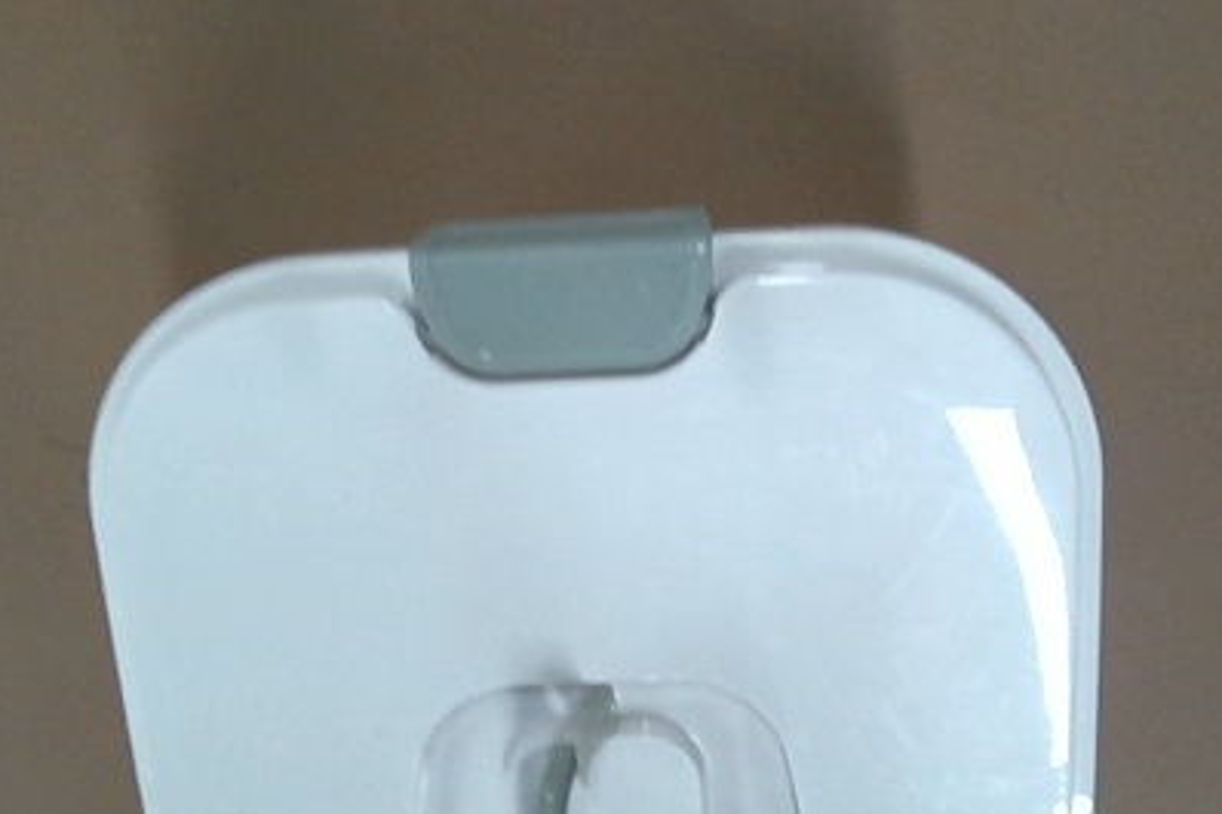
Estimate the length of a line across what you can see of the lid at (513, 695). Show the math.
Real size: about 23.3 cm
Endpoints: (124, 695), (1094, 695)
Size in the image = 1094 - 124 = 970 px
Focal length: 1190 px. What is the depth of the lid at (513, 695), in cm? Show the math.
Depth = focal length * real size / size in the image = 1190 * 23.3 / 970 = 28.6 cm
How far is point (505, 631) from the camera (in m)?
0.279
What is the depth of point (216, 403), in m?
0.264
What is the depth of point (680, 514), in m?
0.269
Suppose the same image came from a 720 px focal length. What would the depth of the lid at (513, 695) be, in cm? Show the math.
Depth = focal length * real size / size in the image = 720 * 23.3 / 970 = 17.3 cm
